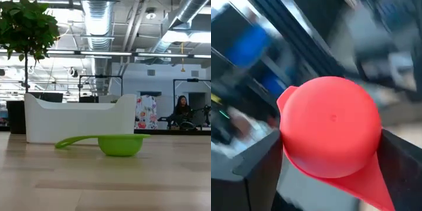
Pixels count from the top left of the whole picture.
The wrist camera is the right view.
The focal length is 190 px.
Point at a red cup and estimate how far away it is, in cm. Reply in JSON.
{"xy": [331, 125], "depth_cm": 9.3}
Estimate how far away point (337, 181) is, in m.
0.112
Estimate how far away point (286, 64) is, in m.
2.329
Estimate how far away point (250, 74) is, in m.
2.528
